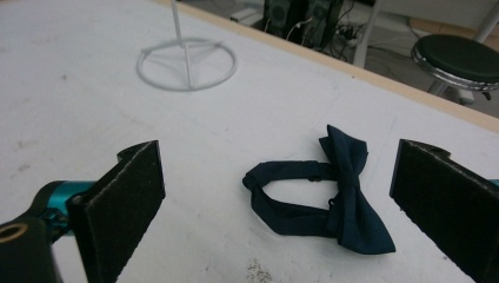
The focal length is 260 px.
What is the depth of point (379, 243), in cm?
18.5
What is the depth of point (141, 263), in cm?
18.0
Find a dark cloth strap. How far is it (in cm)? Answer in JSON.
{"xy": [351, 223], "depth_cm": 18.6}
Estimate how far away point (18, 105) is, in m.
0.284
